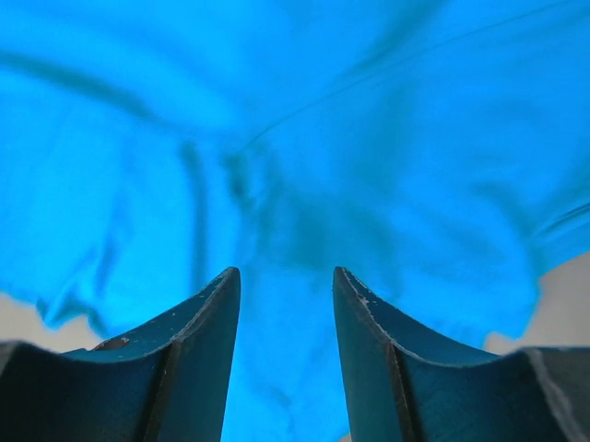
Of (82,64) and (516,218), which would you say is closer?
(516,218)

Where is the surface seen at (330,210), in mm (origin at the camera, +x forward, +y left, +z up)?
(229, -22, 9)

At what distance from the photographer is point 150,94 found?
0.793 ft

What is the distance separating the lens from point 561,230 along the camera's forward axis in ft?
0.63

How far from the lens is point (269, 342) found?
0.27 metres

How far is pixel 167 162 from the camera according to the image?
253mm

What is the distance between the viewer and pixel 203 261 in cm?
26.8

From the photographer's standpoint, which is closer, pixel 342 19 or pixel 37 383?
pixel 37 383

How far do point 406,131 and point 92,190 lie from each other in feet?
0.77

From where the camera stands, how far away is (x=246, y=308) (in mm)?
270

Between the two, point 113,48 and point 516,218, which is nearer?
point 516,218

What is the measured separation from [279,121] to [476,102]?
110 millimetres

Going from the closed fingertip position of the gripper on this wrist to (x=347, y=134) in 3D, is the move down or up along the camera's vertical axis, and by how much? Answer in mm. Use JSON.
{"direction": "up", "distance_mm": 72}

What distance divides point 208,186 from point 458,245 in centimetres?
16.5

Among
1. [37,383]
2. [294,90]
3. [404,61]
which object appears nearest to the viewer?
[37,383]

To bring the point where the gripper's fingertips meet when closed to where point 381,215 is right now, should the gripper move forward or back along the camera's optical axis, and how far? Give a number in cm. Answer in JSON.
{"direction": "forward", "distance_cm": 7.1}

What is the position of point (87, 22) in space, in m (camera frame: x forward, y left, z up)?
(0.238, 0.139, 0.135)

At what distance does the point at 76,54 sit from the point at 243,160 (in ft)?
0.46

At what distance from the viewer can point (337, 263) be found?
23.8 cm

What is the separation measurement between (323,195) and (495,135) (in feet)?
0.33

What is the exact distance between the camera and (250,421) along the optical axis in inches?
11.86

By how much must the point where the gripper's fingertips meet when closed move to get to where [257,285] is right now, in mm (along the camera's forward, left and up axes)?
(112, 23, -24)

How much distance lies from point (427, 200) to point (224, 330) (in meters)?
0.15

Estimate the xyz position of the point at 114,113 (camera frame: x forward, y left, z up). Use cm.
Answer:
(25.4, 12.8, 7.9)

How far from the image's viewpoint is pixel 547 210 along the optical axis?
0.629 feet

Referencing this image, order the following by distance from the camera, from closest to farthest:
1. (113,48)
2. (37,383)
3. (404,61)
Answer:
(37,383)
(404,61)
(113,48)

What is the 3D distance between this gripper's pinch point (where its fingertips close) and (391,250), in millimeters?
100
